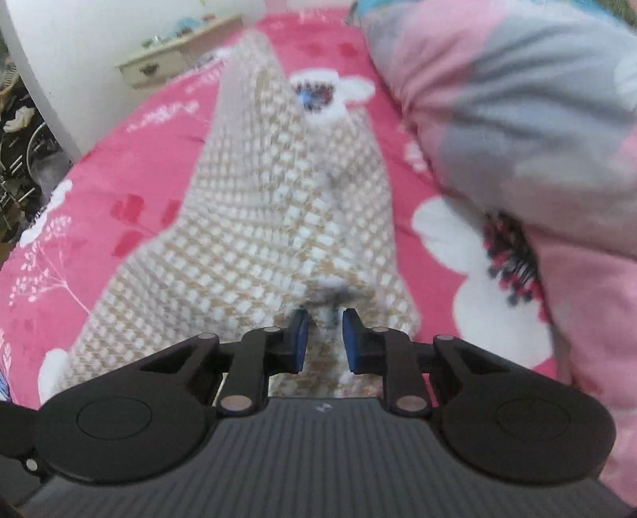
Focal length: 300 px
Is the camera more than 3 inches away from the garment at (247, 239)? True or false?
True.

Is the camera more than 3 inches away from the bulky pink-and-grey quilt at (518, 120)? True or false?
True.

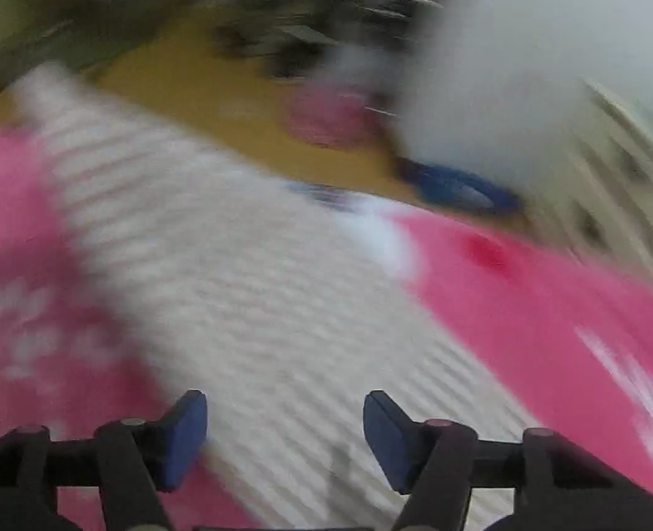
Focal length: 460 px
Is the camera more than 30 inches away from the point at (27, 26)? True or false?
True.

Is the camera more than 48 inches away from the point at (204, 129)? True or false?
True.

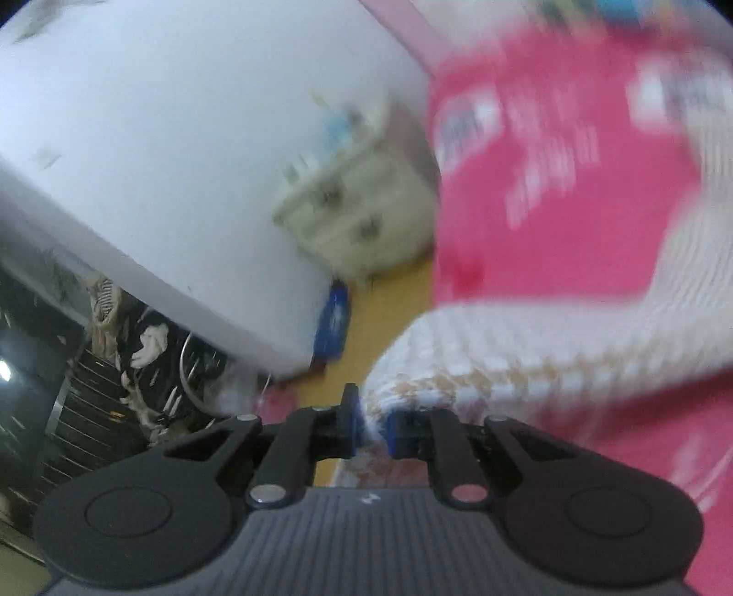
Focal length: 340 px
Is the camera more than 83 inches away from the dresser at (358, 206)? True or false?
False.

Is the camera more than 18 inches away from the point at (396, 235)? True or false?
True.

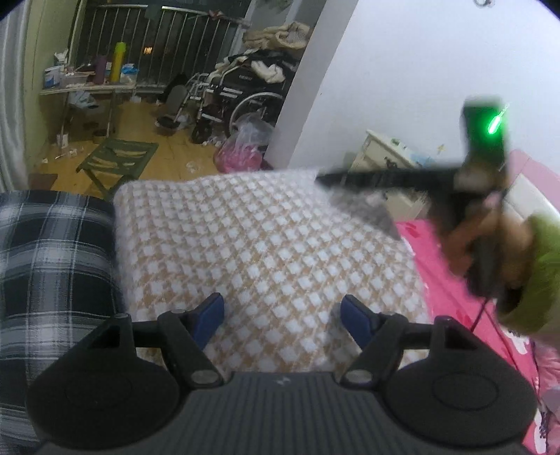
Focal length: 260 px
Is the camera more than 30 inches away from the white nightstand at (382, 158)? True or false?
True.

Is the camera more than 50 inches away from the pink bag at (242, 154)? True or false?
True.

